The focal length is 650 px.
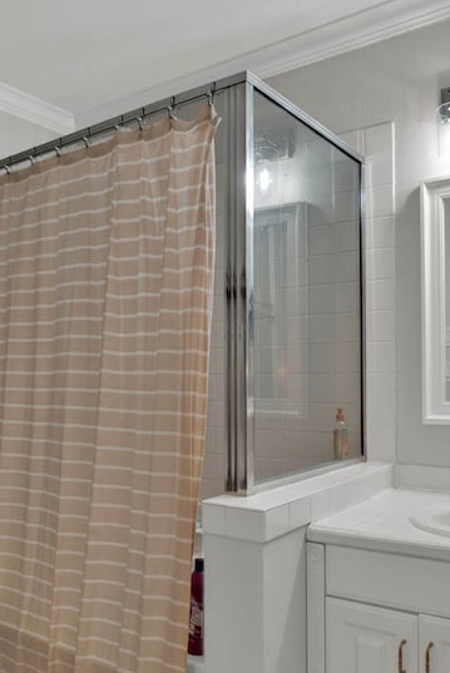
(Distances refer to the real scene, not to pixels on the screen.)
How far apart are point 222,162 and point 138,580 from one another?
1.17m

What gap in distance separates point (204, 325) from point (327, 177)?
0.84m

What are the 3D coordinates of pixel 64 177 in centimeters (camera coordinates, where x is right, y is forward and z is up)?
(-52, 217, 51)

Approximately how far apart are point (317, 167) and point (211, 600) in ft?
4.61

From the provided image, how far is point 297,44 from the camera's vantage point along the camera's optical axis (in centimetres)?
255

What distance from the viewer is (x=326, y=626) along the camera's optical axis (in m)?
1.76

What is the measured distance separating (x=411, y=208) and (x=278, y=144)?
24.2 inches

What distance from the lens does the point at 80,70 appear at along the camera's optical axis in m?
2.90

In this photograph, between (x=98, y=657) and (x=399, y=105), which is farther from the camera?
(x=399, y=105)

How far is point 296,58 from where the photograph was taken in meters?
2.60

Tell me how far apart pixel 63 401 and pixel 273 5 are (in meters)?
1.55

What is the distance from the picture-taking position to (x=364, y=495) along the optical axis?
2105 millimetres

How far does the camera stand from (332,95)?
2533 mm

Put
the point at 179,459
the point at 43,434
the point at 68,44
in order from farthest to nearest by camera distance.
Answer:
1. the point at 68,44
2. the point at 43,434
3. the point at 179,459

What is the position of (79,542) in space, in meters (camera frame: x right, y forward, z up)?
(-0.43, 1.97, -0.62)

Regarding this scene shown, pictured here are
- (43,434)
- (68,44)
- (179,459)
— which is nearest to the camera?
(179,459)

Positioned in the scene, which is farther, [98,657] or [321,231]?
[321,231]

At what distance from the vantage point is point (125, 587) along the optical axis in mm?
1826

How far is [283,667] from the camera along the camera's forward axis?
1.68 metres

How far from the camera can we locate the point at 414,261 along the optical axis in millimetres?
2295

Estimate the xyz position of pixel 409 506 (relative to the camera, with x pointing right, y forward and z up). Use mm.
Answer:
(582, 2019, -539)

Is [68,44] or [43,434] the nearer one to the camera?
[43,434]

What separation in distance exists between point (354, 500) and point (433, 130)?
1302 millimetres
